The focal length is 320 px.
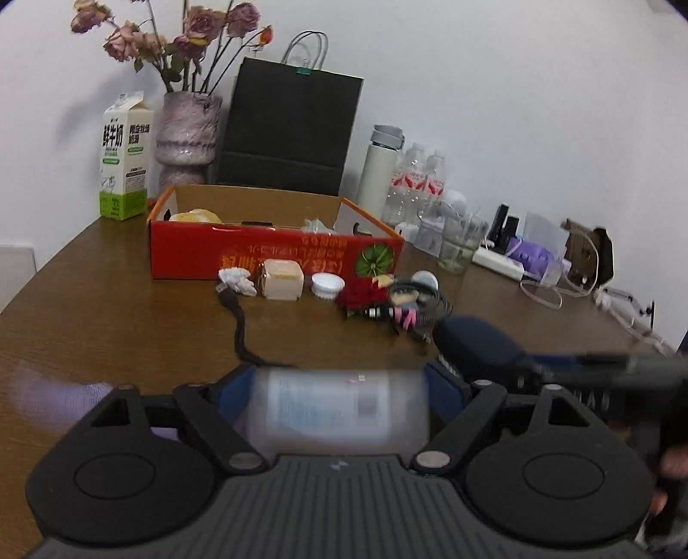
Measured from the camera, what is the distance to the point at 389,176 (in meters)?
0.63

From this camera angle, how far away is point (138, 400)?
0.08 meters

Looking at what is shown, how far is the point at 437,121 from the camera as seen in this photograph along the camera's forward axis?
0.73 meters

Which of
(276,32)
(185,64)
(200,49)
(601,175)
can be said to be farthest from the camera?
(601,175)

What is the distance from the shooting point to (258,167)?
590 mm

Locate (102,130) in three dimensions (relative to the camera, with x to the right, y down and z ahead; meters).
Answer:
(-0.418, -0.277, 0.398)

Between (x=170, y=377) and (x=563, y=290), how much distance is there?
0.85m

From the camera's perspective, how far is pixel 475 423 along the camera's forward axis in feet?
0.24

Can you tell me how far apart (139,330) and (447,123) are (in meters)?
0.83

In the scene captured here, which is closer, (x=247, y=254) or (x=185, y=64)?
(x=247, y=254)

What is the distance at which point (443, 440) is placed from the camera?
2.64 inches

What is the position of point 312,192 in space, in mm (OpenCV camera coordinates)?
(-57, -195, 640)

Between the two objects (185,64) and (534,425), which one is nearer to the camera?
(534,425)

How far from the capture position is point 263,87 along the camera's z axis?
0.52 m

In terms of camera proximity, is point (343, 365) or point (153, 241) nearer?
point (343, 365)

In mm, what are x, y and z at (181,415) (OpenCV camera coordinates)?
(-44, 35, 76)

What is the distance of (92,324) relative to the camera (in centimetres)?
23.6

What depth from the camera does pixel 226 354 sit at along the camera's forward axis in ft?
0.85

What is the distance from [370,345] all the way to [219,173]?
46.6cm

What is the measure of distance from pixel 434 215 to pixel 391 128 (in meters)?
0.30

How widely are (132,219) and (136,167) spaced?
0.10m

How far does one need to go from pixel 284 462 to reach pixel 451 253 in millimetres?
568

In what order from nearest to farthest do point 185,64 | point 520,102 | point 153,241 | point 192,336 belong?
1. point 192,336
2. point 153,241
3. point 185,64
4. point 520,102
